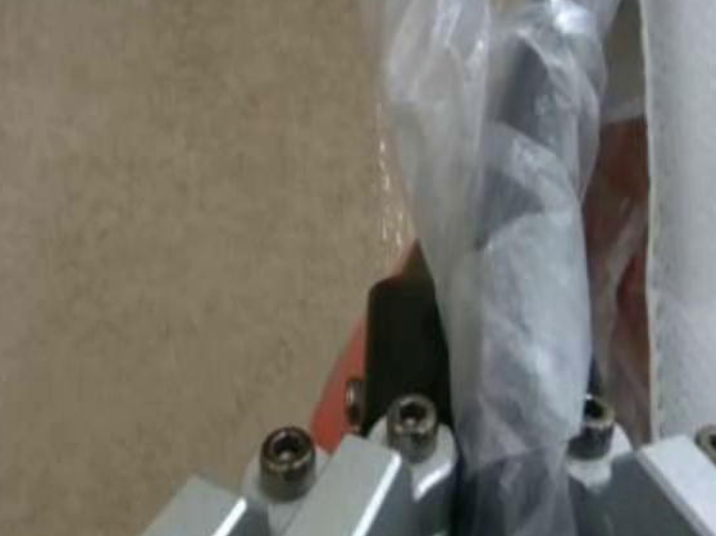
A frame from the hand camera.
Question: Compare the depth of pixel (x=274, y=134) and pixel (x=41, y=328). Which is farther?
Answer: It's pixel (x=274, y=134).

Question: Compare the depth of pixel (x=251, y=429) and pixel (x=122, y=0). Which is farther?
Answer: It's pixel (x=122, y=0).

Question: How far away from the viewer does pixel (x=168, y=175) sit?
Answer: About 506 millimeters from the camera.

Question: What's the 3D distance pixel (x=251, y=429) to pixel (x=328, y=331)?
Answer: Estimated: 79 millimeters.

